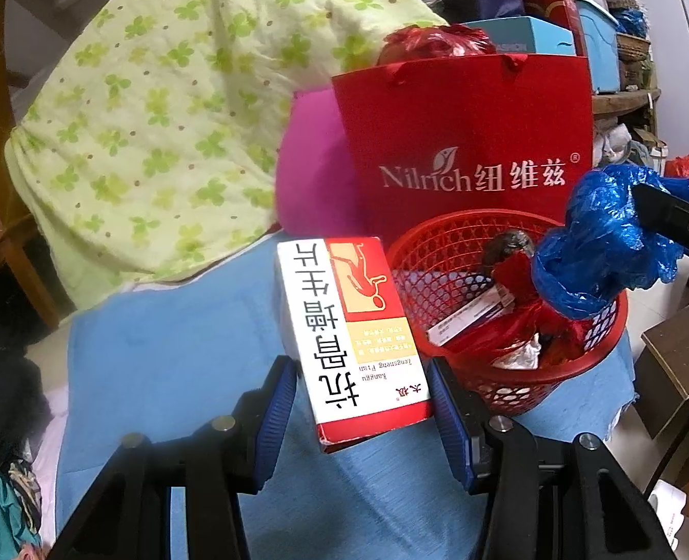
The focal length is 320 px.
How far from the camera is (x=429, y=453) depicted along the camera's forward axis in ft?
0.879

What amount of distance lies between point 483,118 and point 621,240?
10.94 inches

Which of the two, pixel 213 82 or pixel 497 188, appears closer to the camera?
pixel 497 188

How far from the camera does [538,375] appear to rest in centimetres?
17.1

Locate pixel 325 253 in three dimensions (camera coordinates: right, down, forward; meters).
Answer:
(-0.007, -0.011, 0.125)

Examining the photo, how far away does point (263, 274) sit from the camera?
688mm

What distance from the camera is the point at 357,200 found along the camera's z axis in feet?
1.743

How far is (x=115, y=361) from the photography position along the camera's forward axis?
555 millimetres

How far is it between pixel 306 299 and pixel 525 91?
0.339 metres

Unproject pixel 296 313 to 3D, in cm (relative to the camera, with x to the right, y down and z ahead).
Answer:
(-1.7, 1.2, 10.8)

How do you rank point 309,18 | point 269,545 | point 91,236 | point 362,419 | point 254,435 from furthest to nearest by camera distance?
1. point 91,236
2. point 309,18
3. point 269,545
4. point 362,419
5. point 254,435

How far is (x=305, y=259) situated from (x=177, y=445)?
3.17 inches

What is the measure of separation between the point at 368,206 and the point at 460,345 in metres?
0.255

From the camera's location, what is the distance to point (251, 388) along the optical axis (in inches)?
15.91

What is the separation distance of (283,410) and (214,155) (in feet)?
3.435

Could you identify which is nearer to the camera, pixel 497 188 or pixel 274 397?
pixel 274 397

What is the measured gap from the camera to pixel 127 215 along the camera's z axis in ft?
2.698

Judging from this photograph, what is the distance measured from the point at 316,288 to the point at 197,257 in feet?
2.817

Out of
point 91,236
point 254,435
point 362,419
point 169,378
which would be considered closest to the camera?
point 254,435

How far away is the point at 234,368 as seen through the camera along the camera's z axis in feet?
1.473

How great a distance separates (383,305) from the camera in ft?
0.393

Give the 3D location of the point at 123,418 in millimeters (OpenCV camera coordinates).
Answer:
(-390, 240, 412)

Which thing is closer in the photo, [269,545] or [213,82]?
[269,545]
